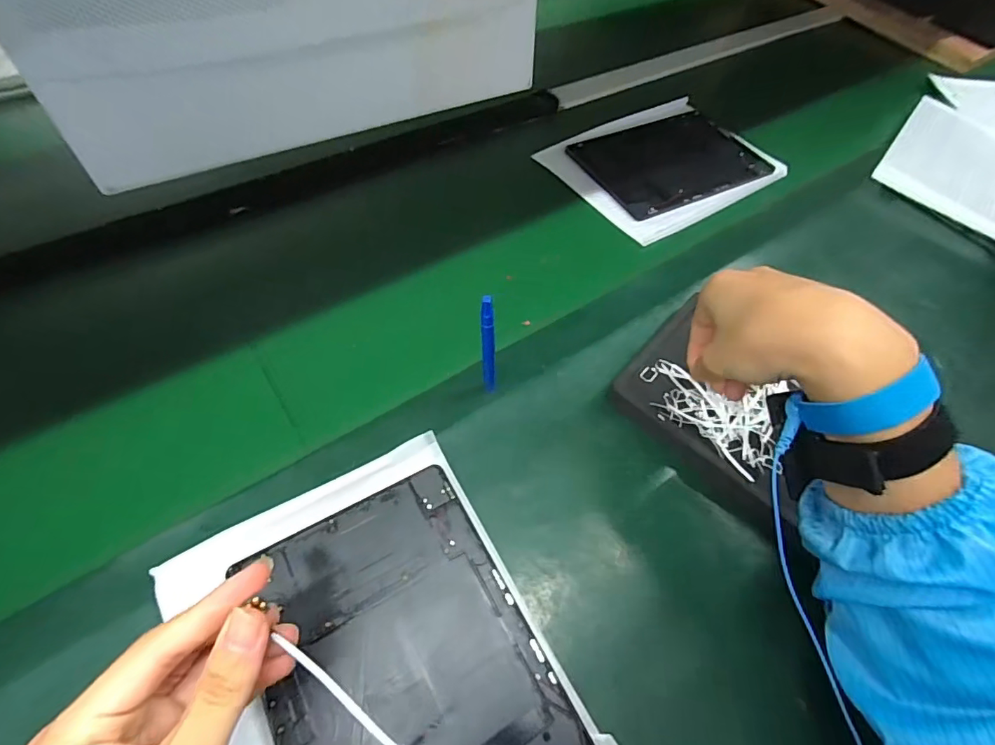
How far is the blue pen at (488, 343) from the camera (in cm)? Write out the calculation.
Edge pixels: (486, 295), (489, 391)
True size across the line of sight ≈ 7.4 cm
Apparent size = √((489 - 486)² + (391 - 295)²) = 96 px
Focal length ≈ 490 px
Depth = focal length · true size / apparent size = 490 · 7.4 / 96 = 37.8 cm
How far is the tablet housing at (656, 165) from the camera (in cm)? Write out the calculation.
Edge pixels: (565, 149), (773, 170)
True size across the line of sight ≈ 27.3 cm
Apparent size = √((773 - 565)² + (170 - 149)²) = 209 px
Depth = focal length · true size / apparent size = 490 · 27.3 / 209 = 64.0 cm
